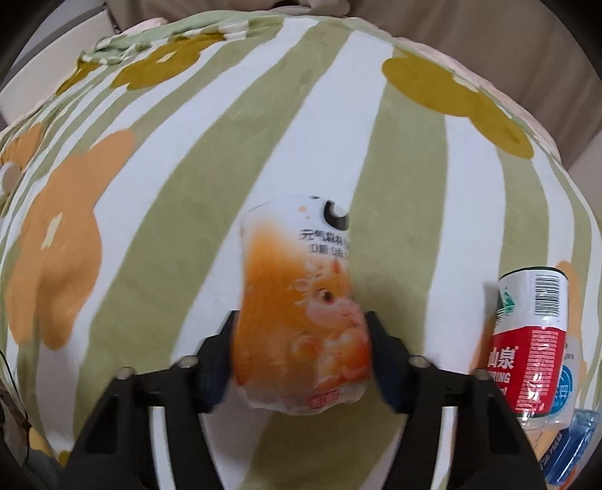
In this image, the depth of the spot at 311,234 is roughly 0.094 m.
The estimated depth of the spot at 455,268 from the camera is 0.125 m.
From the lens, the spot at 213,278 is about 0.121 m away.
